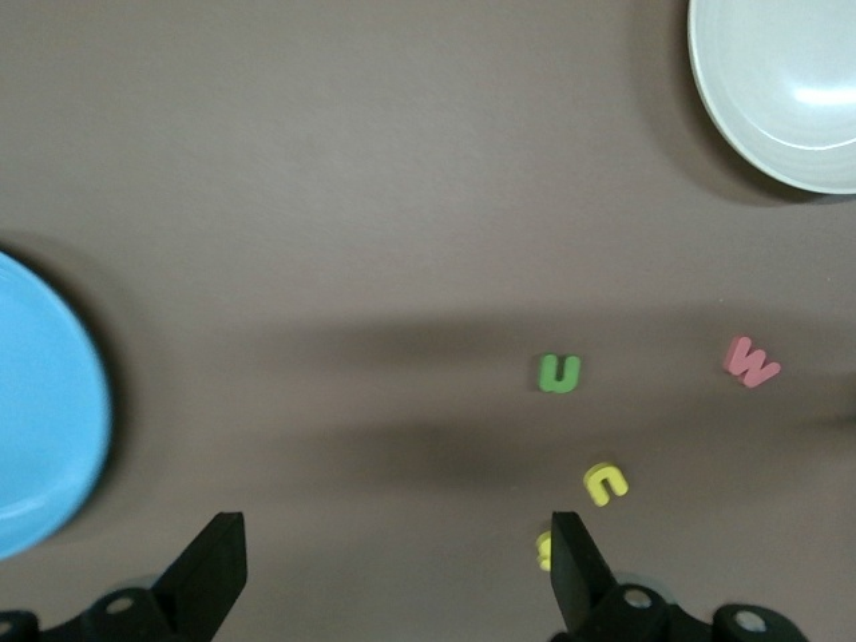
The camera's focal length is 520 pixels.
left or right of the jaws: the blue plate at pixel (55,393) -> Left!
